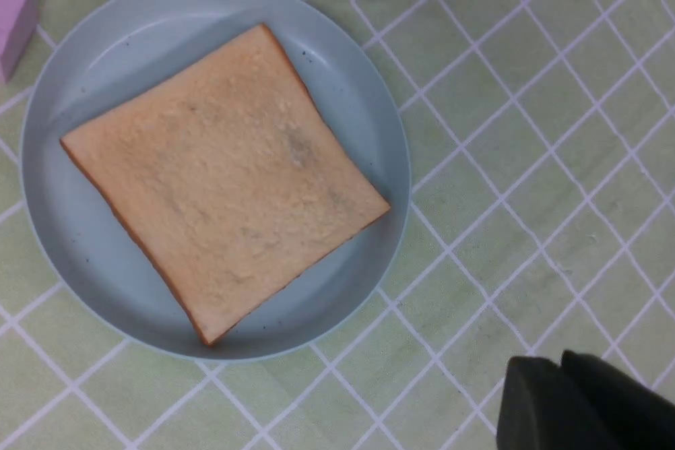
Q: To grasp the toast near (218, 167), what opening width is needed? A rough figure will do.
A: 114 mm
